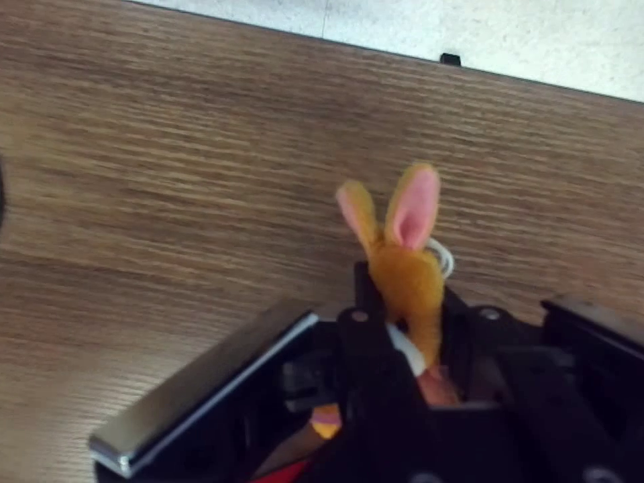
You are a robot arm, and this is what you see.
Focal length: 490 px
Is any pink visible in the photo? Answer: Yes, there is.
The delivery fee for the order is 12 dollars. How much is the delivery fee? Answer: 12 dollars
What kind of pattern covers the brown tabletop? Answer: It has a streaky wood-grain pattern.
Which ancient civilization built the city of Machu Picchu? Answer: The Inca built Machu Picchu.
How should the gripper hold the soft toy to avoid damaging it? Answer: Grip it gently around the body and avoid tugging on the ears.
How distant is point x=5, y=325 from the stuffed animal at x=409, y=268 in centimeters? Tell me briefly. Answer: approx 18.9 centimeters
